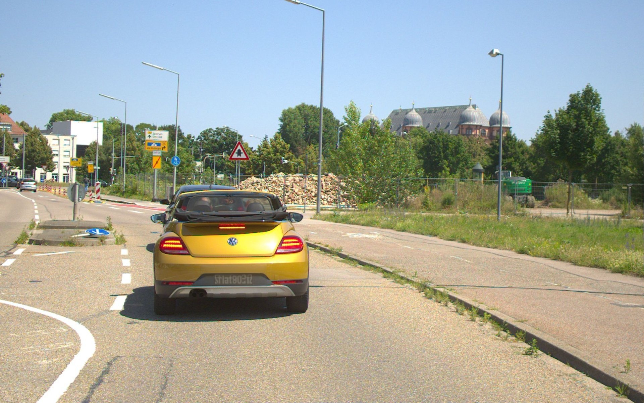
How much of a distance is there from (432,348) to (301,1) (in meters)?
36.1

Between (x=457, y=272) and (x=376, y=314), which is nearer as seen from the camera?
(x=376, y=314)

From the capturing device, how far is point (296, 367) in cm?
977

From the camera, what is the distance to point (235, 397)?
27.6ft

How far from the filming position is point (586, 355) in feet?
33.0

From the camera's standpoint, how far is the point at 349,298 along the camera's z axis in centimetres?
1544

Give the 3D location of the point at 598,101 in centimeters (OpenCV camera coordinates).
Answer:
(1317, -449, 5428)

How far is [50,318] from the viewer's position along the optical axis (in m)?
13.0

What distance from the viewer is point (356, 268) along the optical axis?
20.9m

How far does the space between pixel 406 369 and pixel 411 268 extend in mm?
10617

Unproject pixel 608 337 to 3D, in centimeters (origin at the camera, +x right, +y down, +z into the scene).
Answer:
(282, 135, 1123)

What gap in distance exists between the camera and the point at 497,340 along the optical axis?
11.5 metres

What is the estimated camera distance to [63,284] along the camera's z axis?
54.7 ft

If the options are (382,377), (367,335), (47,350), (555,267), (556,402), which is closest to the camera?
(556,402)

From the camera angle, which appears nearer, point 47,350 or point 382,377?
point 382,377

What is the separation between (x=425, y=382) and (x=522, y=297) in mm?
6434

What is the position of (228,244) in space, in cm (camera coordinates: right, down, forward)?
(-98, 50, 1238)

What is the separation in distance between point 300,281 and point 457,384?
12.1ft

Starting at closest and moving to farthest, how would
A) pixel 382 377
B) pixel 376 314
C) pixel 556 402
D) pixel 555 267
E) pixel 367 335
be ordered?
pixel 556 402
pixel 382 377
pixel 367 335
pixel 376 314
pixel 555 267

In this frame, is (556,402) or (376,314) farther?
(376,314)

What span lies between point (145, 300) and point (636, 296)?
6701mm

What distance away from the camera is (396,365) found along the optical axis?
32.3 ft

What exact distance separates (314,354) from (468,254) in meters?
14.0
